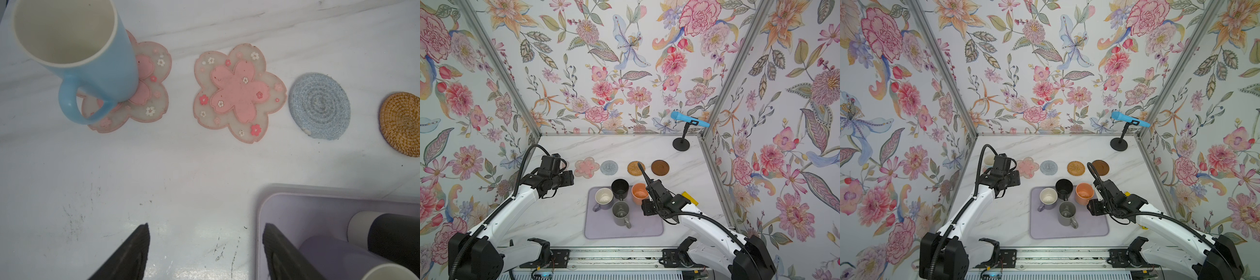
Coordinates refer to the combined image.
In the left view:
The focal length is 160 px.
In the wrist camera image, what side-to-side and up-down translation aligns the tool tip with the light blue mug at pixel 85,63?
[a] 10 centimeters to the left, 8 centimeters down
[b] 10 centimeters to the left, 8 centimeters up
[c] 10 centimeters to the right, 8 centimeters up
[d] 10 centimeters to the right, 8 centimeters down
b

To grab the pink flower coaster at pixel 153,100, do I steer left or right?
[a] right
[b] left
b

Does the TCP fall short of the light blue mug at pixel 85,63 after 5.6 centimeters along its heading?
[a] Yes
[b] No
a

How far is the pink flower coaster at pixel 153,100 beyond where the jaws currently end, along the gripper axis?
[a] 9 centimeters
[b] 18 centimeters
b

